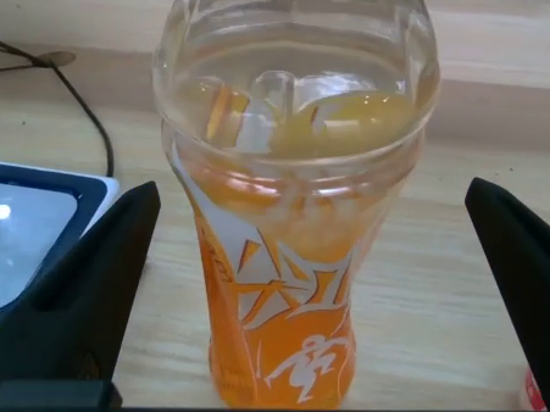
1. Can you tell me whether the surface at <542, 371> or the surface at <139, 239> is closer to the camera? Tell me briefly.
The surface at <542, 371>, it seems.
2. The surface at <499, 59> is how far from the camera (cm)? Tell me briefly.
Somewhere near 41.9 centimeters.
3. Which sits further from the lens, the surface at <104, 85> or the surface at <478, 161>? Answer in a sentence.
That's the surface at <104, 85>.
4. Depth reading at the surface at <179, 348> (cm)? Tell me briefly.
Looks like 22.5 centimeters.
5. How far apart, point to point, are the surface at <542, 371> and the surface at <179, 348> (cm)? Tell me briefly.
Estimated: 18.4 centimeters.
6. Need depth of the surface at <164, 248> from the camera. In cm, please. Tell me briefly.
Somewhere near 27.5 centimeters.
